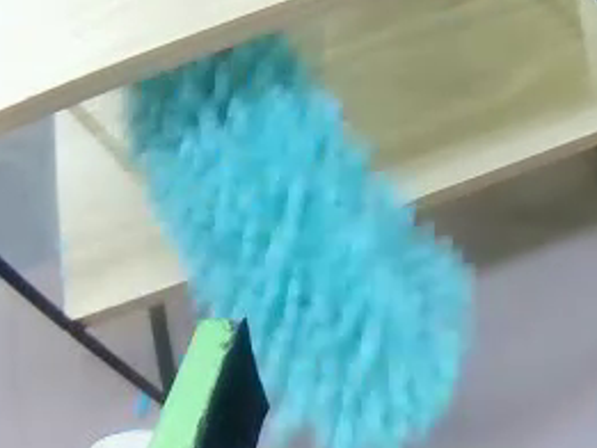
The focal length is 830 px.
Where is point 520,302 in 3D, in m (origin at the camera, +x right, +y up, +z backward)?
(0.162, -0.061, -0.601)

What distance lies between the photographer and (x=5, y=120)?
370mm

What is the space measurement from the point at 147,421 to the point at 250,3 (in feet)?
1.299

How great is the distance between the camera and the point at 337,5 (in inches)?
13.81

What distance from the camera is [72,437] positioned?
654 mm

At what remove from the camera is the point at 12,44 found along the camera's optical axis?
1.264 feet

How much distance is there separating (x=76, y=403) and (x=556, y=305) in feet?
1.285

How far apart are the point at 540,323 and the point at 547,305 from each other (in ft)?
0.050

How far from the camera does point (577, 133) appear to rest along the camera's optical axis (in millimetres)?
476

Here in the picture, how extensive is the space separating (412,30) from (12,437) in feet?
1.532

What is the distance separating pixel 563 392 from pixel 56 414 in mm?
404

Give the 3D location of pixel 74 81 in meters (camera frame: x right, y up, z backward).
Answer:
(-0.102, 0.061, -0.361)

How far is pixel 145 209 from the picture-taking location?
54.1cm

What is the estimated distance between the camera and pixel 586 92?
0.489 meters

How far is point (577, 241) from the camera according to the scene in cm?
60.9

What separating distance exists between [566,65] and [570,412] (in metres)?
0.242

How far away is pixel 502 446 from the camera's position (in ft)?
1.826

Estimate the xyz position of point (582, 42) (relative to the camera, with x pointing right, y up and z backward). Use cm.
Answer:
(18.3, 11.7, -50.8)
